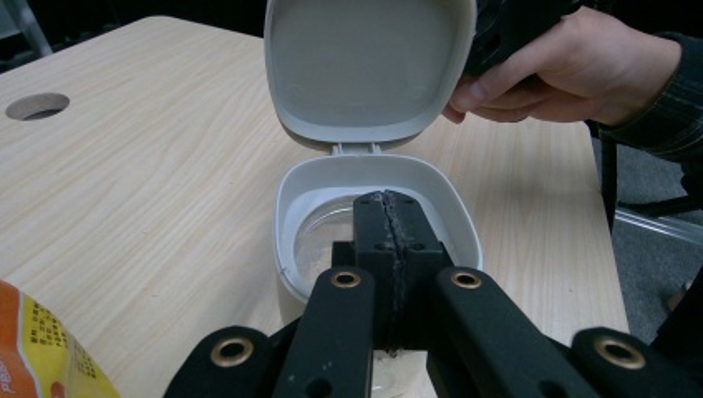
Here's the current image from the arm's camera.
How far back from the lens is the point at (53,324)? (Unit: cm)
11.2 centimeters
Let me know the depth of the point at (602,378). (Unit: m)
0.050 meters
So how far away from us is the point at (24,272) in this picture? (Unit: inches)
8.6 inches
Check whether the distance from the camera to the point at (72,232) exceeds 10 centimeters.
yes
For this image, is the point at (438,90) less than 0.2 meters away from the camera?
yes
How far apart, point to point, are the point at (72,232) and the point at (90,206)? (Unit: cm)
2.5 centimeters
